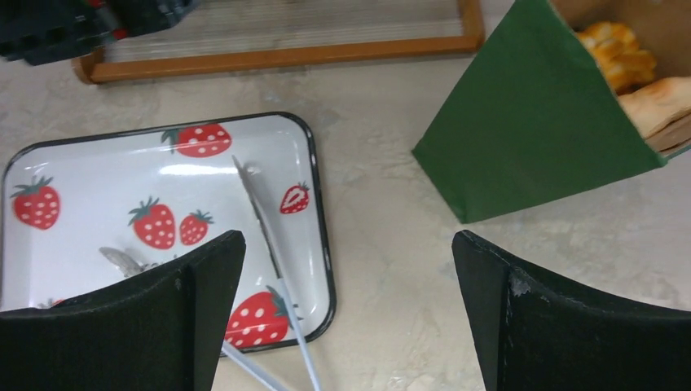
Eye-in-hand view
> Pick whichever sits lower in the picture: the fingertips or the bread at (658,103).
In the picture, the fingertips appear lower than the bread at (658,103).
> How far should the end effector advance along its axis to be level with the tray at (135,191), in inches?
7.2in from the fingertips.
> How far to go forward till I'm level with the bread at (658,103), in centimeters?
The bread at (658,103): 12.1cm.
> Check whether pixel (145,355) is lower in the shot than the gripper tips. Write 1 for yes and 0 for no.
1.
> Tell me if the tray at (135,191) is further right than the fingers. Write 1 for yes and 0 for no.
0
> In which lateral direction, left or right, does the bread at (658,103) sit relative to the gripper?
The answer is right.
